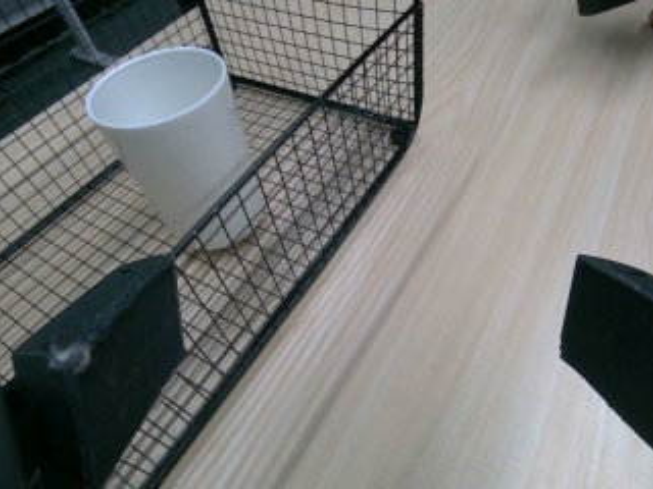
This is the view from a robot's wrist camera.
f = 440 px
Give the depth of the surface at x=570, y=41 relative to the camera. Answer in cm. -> 40.1 cm
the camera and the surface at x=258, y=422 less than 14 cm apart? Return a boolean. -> false
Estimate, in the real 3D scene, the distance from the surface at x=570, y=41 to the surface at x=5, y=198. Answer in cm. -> 51.1 cm
